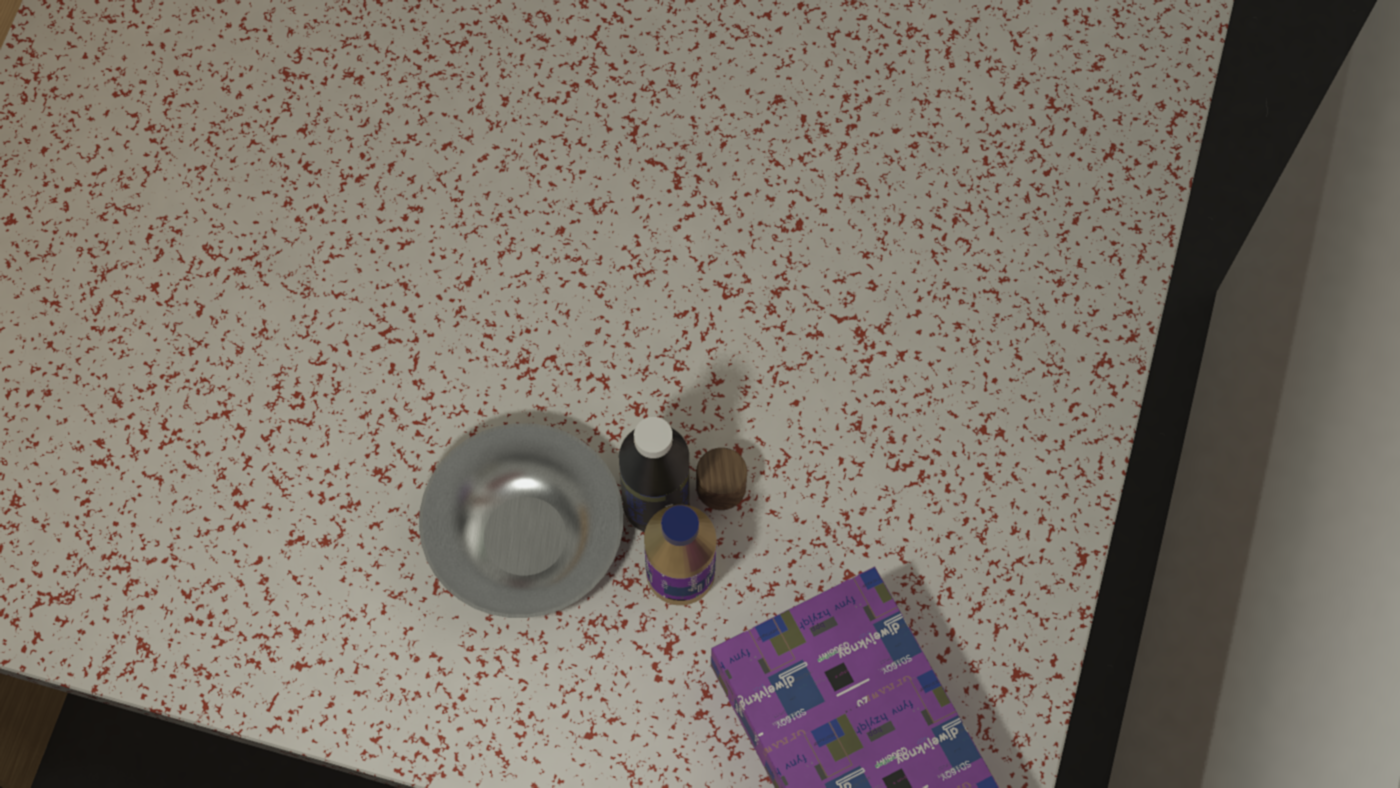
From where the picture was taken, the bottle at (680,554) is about 180cm away.
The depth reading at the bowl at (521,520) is 193cm.
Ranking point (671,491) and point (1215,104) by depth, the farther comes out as point (1215,104).
